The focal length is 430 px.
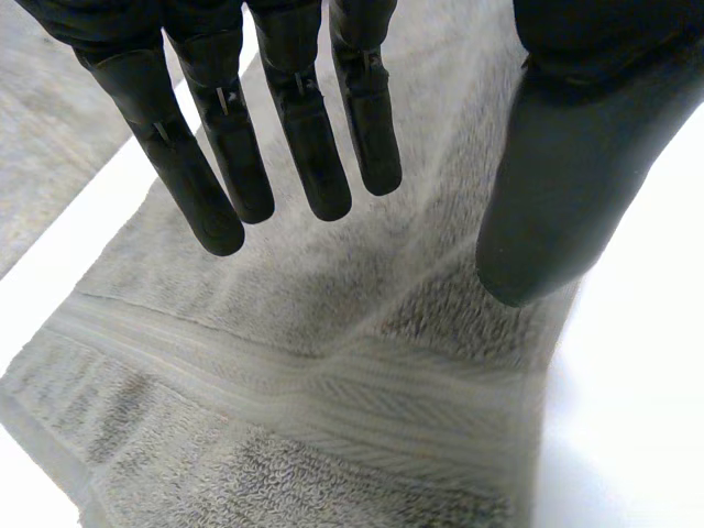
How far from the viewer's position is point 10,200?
0.56 metres

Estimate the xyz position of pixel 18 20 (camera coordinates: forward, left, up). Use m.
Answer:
(0.555, 0.433, 0.320)

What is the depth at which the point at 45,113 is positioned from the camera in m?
0.58

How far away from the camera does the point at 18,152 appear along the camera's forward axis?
0.56 m

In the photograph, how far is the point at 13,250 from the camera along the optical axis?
56.7 centimetres

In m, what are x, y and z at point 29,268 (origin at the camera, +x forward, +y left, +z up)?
(0.516, 0.391, -0.002)

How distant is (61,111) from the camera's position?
596 mm

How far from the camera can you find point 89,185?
2.001ft

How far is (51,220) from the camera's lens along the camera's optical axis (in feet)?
1.95

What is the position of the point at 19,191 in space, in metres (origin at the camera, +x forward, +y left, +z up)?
(0.567, 0.443, 0.100)

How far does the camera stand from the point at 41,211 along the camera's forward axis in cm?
58.7

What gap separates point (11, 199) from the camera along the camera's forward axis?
1.843 ft
